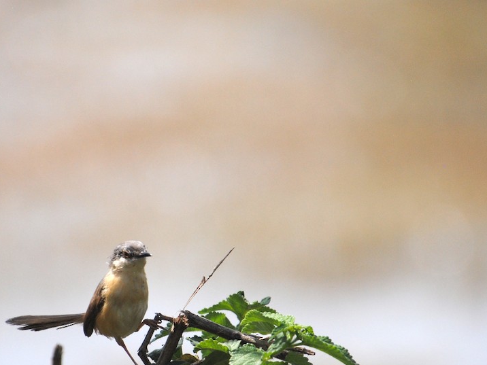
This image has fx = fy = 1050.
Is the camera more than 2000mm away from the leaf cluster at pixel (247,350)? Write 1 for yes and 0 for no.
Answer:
0
